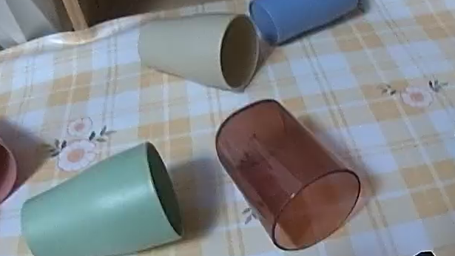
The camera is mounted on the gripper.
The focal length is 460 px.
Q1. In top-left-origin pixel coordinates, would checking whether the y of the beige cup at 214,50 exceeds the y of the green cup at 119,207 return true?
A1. No

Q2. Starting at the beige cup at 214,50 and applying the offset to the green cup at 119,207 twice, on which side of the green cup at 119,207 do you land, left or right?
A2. Left

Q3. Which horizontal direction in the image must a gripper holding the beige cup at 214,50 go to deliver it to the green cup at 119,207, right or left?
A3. Left

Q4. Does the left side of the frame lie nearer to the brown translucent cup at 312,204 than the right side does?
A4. No

